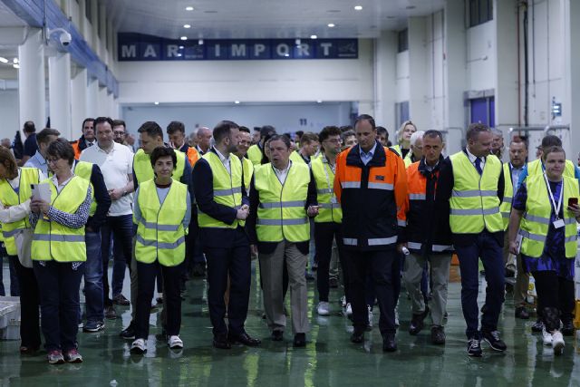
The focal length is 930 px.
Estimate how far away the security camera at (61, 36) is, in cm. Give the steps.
Opposite edges: (47, 29), (71, 40)
Actual span ≈ 39.3 cm
Span in the image = √((71 - 47)² + (40 - 29)²) = 26 px
Depth = focal length × actual span / span in the image = 930 × 39.3 / 26 = 1405.7 cm
